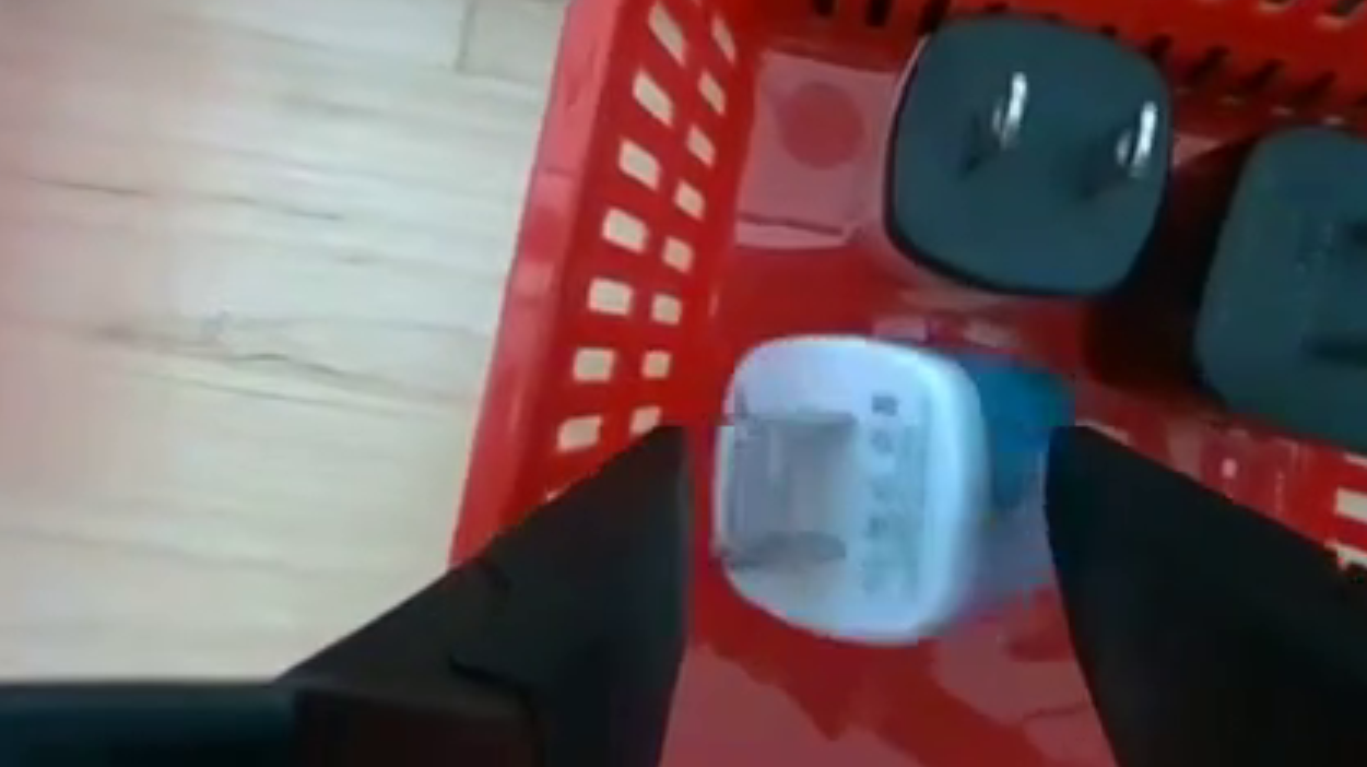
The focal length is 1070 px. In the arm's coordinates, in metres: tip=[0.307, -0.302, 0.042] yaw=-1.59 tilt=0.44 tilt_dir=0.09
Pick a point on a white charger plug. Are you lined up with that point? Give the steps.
White charger plug: pixel (844, 490)
Where the gripper would land: (870, 469)
Error right in the image ≈ -0.003 m
Error up in the image ≈ -0.002 m
Image right, in the arm's axes = (cos(yaw), sin(yaw)) = (cos(-1.59), sin(-1.59)) = (-0.019, -1.000)
Image up, in the arm's axes = (-sin(yaw), cos(yaw)) = (1.000, -0.019)
Move = error right × image right + error up × image up = -0.003 × (-0.019, -1.000) + (-0.002) × (1.000, -0.019) = (-0.002, 0.003) m
Goal = tip + move = (0.307, -0.302) + (-0.002, 0.003) = (0.305, -0.299) m
Distance to move = √((-0.002)² + 0.003²) = 0.004 m
Lined up (within 0.02 m)? 0.004 < 0.02, so yes
